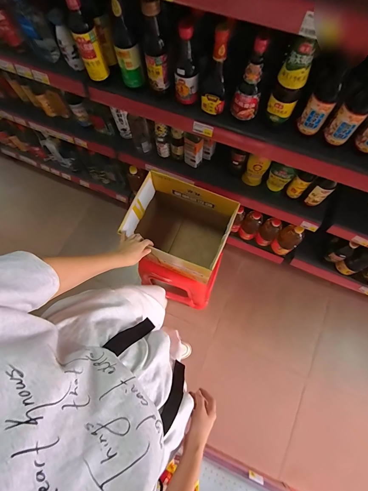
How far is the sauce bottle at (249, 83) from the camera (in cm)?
61.9
